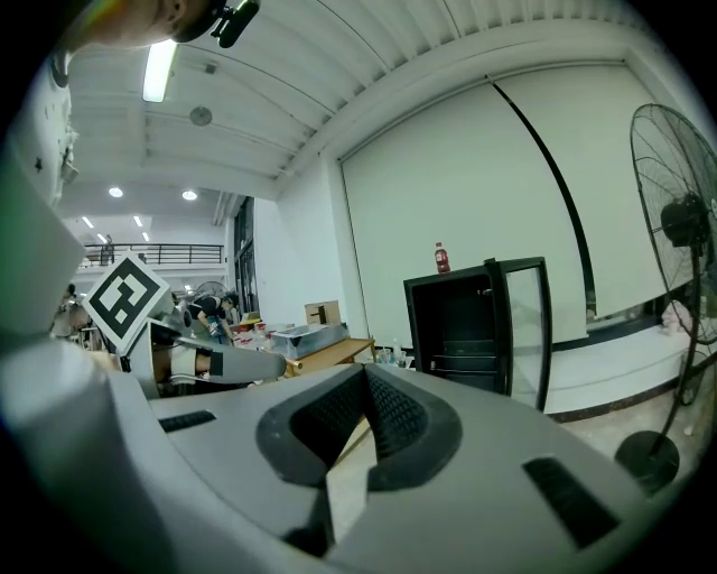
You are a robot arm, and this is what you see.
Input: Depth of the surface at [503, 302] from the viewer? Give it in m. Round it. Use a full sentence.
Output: In this image, the depth of the surface at [503, 302] is roughly 0.46 m.
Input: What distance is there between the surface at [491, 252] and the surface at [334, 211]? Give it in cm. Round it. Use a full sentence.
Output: The real-world distance between the surface at [491, 252] and the surface at [334, 211] is approximately 140 cm.
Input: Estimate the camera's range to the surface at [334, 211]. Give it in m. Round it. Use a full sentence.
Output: The surface at [334, 211] is at a depth of 1.61 m.
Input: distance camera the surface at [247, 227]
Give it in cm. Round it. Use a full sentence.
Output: The z-distance from the camera to the surface at [247, 227] is 452 cm.
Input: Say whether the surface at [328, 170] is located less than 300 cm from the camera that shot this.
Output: Yes
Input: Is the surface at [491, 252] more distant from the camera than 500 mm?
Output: Yes
